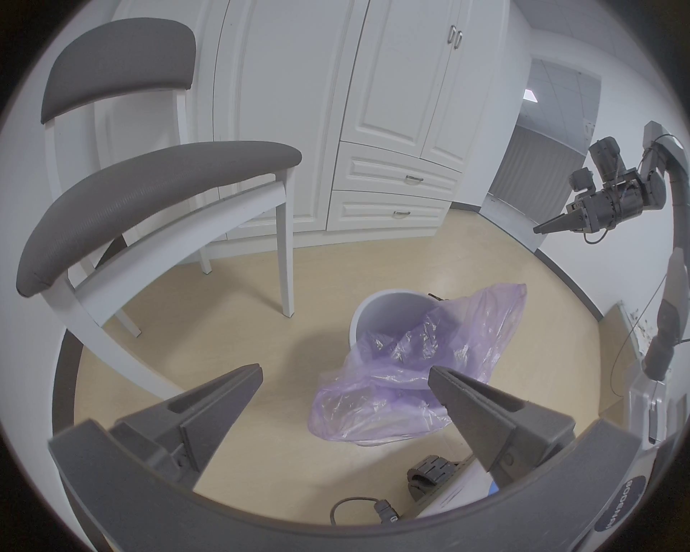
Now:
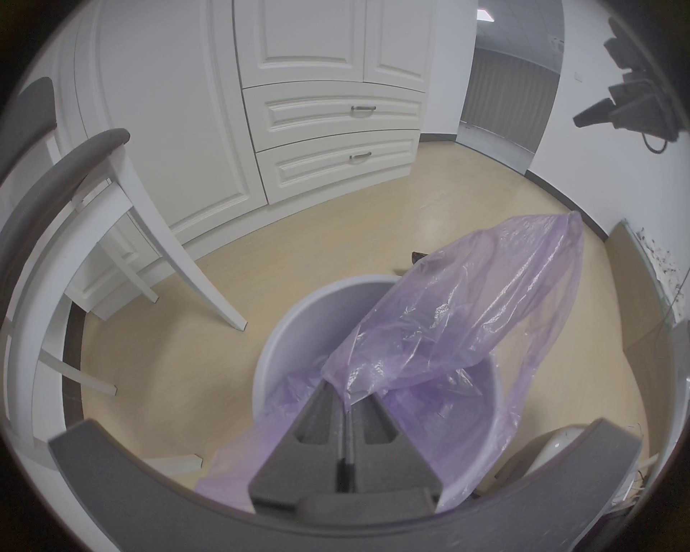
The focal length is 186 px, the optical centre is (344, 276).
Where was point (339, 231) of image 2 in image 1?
[373, 267]
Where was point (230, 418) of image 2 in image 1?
[263, 381]
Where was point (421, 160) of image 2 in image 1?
[446, 225]
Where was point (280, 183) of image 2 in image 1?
[340, 217]
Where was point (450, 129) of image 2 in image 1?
[476, 201]
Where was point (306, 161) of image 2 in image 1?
[363, 207]
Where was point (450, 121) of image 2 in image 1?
[477, 194]
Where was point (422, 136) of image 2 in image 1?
[452, 205]
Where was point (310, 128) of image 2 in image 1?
[374, 183]
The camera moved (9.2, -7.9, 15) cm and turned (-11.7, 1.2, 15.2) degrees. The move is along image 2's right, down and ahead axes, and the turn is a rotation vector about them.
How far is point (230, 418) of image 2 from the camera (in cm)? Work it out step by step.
Match in image 1: (263, 381)
Lens distortion: too large to triangulate
Depth by eye ≈ 28.4 cm
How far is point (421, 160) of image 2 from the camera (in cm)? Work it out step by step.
Match in image 1: (446, 225)
Lens distortion: too large to triangulate
Depth by eye ≈ 114.6 cm
